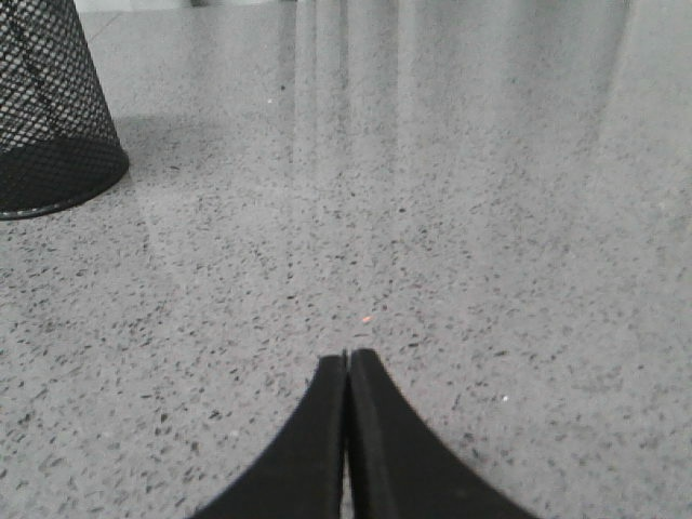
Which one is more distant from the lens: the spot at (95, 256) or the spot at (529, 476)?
the spot at (95, 256)

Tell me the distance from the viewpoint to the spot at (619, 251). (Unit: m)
0.217 metres

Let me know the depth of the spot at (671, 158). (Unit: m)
0.277 metres

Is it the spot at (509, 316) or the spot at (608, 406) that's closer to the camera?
the spot at (608, 406)

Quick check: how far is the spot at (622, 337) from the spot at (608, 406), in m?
0.031 metres

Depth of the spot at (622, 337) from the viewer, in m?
0.180 metres

